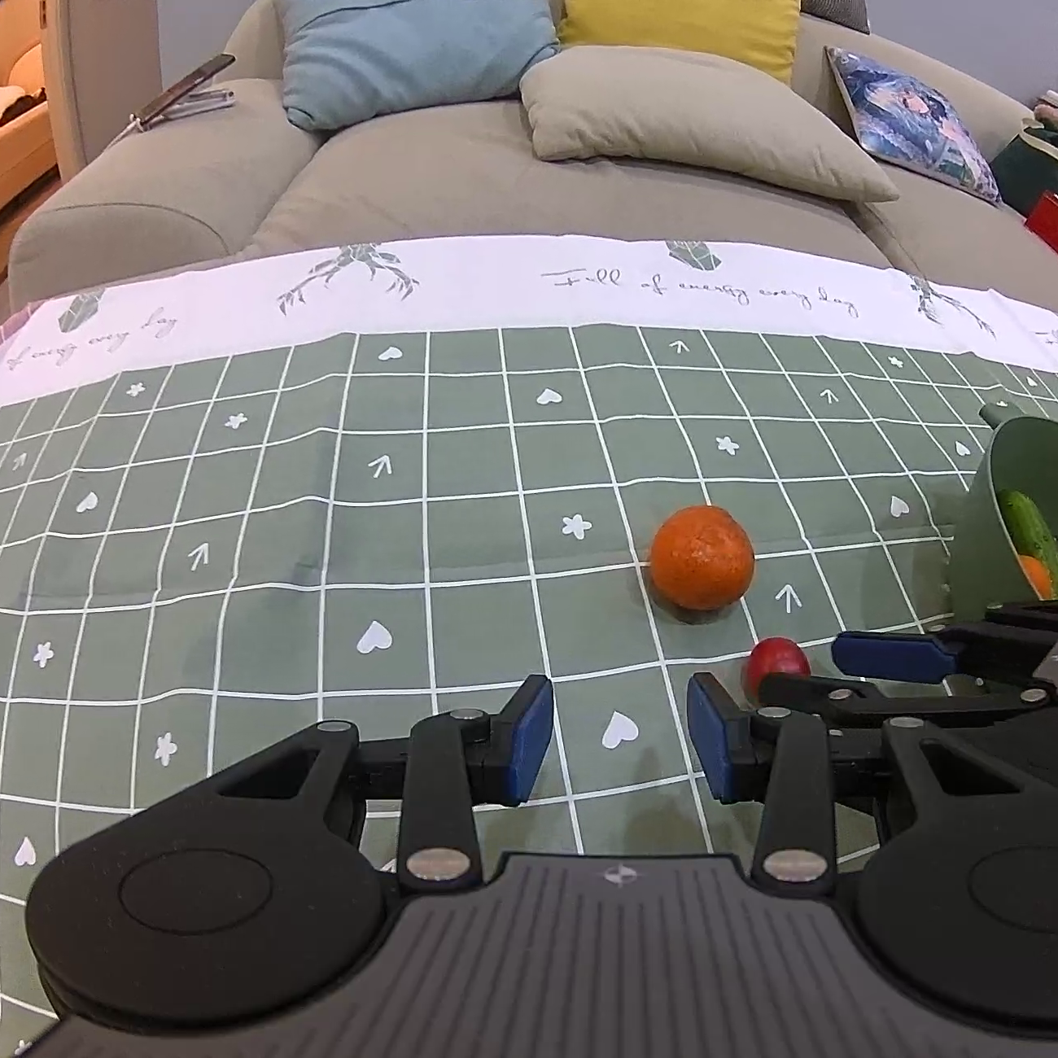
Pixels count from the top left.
- For someone facing the lens head-on, which arm, left or right, could reach the orange at <702, 558> without crossing their body?
- left
- Suppose a half-photo thumbnail must exclude the orange at <702, 558>. Which half, left or right, should it show?
- left
